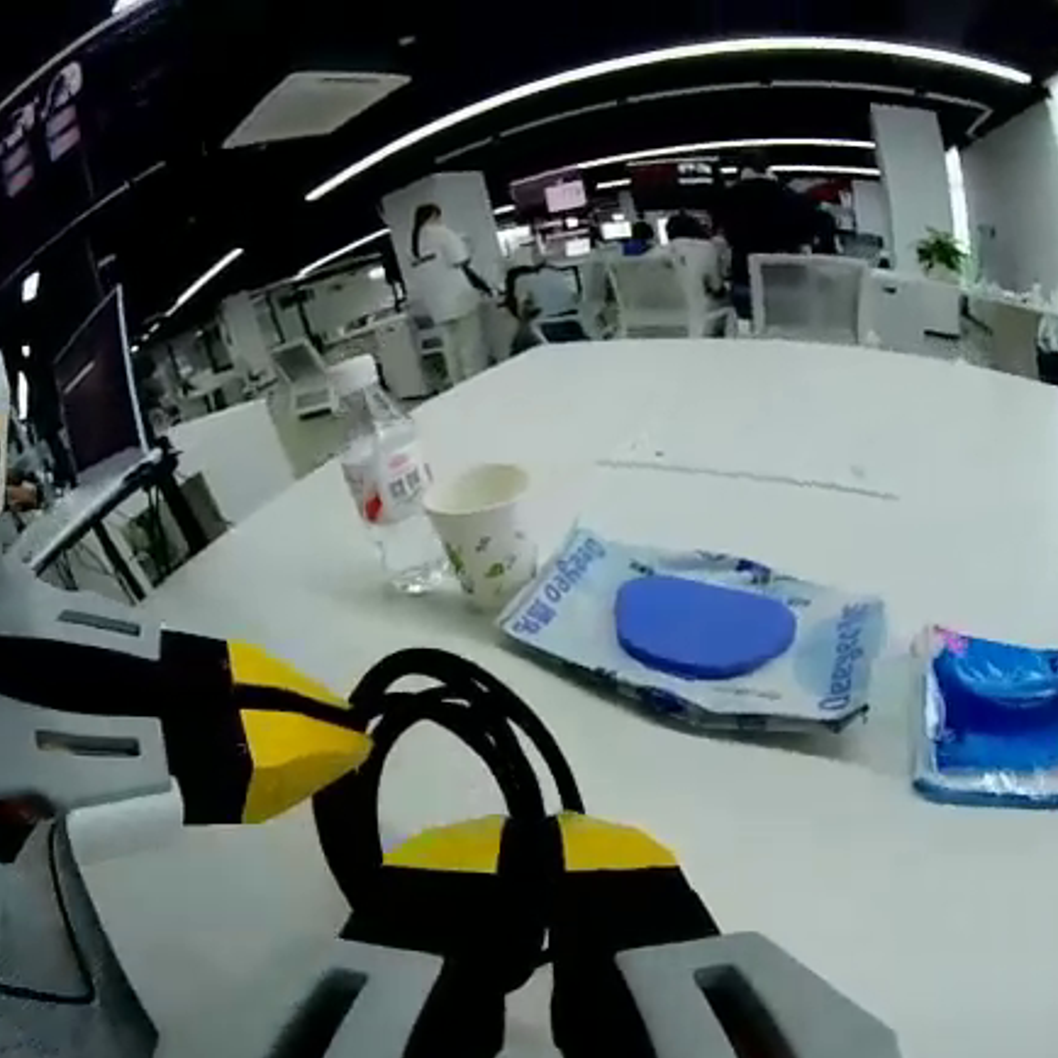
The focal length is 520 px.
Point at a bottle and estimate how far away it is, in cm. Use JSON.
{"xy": [383, 459], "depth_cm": 32.6}
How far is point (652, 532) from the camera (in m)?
0.38
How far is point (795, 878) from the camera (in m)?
0.16
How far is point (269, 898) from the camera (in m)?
0.20
